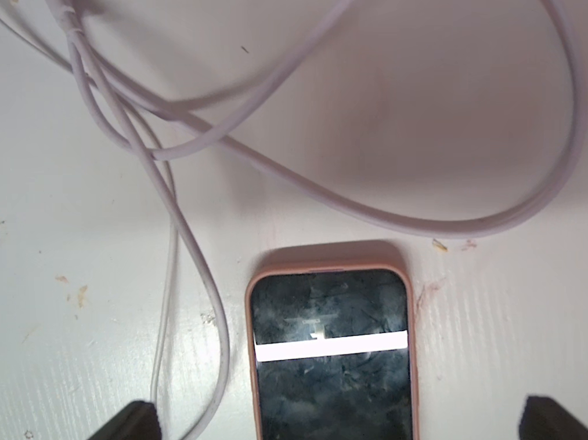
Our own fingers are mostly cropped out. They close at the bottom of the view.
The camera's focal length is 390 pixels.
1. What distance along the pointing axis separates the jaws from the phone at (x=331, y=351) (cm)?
approximately 6.8 cm
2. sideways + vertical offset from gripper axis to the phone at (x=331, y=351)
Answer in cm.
left by 0.3 cm, down by 4.7 cm
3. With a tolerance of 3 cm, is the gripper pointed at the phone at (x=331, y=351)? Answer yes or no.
no
